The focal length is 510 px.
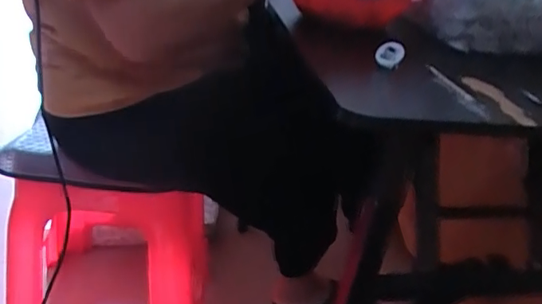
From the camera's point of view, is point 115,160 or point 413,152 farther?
point 115,160

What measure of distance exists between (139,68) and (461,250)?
0.745 meters

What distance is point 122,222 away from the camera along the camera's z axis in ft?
4.134

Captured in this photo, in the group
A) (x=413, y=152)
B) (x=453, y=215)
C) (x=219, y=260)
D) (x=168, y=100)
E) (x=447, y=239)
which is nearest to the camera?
(x=413, y=152)

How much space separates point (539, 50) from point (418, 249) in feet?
1.216

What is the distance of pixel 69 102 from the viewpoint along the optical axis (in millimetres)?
780

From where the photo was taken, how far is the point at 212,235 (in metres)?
1.454

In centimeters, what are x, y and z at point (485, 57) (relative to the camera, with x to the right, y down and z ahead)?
(31.5, -13.9, 74.5)

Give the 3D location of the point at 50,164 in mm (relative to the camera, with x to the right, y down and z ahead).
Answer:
(-349, 20, 803)

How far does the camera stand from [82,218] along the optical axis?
1.234 m

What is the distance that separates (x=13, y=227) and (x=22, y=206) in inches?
2.92

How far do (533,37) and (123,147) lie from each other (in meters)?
0.620

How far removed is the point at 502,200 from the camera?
26.54 inches

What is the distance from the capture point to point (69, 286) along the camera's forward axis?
1551mm

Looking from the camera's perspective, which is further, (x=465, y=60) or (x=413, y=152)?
(x=465, y=60)

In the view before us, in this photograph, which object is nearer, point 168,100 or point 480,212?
point 480,212

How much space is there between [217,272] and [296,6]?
0.823 meters

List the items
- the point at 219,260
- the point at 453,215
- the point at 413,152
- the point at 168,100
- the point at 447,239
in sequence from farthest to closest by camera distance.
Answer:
the point at 219,260, the point at 447,239, the point at 168,100, the point at 453,215, the point at 413,152

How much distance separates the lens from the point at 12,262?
3.373 feet

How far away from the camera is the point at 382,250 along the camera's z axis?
23.01 inches

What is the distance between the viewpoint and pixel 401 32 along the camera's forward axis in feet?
2.641

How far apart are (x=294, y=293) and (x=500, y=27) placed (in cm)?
76.9

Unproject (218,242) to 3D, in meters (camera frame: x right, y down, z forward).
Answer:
(-0.150, 0.261, 1.461)
